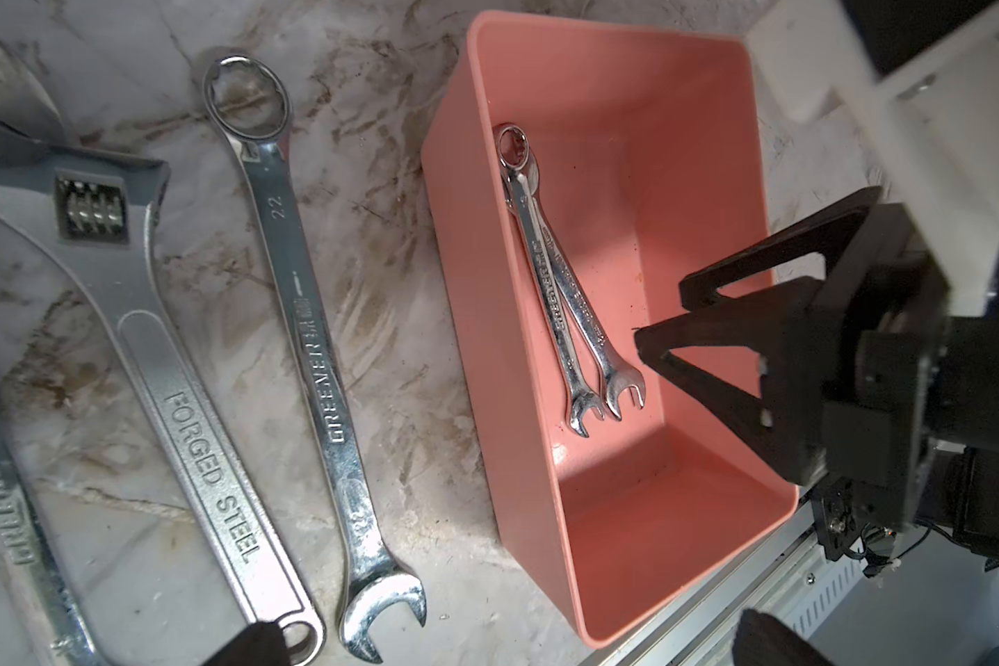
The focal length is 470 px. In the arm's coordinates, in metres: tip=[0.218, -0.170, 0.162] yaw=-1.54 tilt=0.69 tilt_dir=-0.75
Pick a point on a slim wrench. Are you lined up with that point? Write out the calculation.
Slim wrench: at (582, 401)
Spot straight below the gripper: (357, 488)
Gap right in the image ≈ 0.128 m
Gap up in the image ≈ 0.035 m
Image right, in the arm's axes = (cos(yaw), sin(yaw)) = (cos(-1.54), sin(-1.54)) = (0.031, -1.000)
Image up, in the arm's axes = (-sin(yaw), cos(yaw)) = (1.000, 0.031)
Move = gap right × image right + gap up × image up = 0.128 × (0.031, -1.000) + 0.035 × (1.000, 0.031) = (0.039, -0.127) m
New position = tip + move = (0.218, -0.170) + (0.039, -0.127) = (0.257, -0.297) m
Length of the move = √(0.039² + (-0.127)²) = 0.133 m
Lined up (within 0.02 m)? 0.133 ≥ 0.02, so no
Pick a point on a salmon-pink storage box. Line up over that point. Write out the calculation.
Salmon-pink storage box: at (624, 511)
Spot straight below the gripper: (357, 488)
Gap right in the image ≈ 0.156 m
Gap up in the image ≈ -0.029 m
Image right, in the arm's axes = (cos(yaw), sin(yaw)) = (cos(-1.54), sin(-1.54)) = (0.031, -1.000)
Image up, in the arm's axes = (-sin(yaw), cos(yaw)) = (1.000, 0.031)
Move = gap right × image right + gap up × image up = 0.156 × (0.031, -1.000) + (-0.029) × (1.000, 0.031) = (-0.024, -0.157) m
New position = tip + move = (0.218, -0.170) + (-0.024, -0.157) = (0.194, -0.327) m
Length of the move = √((-0.024)² + (-0.157)²) = 0.159 m
Lined up before the move (within 0.02 m)? 0.159 ≥ 0.02, so no
